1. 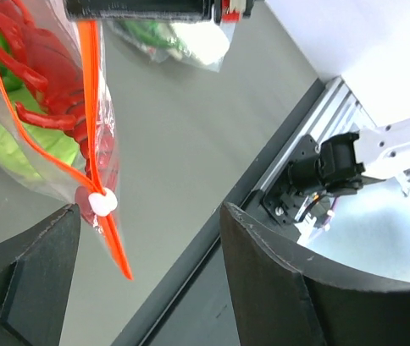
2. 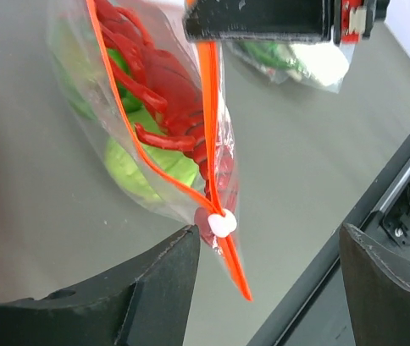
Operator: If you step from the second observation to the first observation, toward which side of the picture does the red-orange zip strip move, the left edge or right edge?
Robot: left edge
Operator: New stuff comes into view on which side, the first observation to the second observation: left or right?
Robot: left
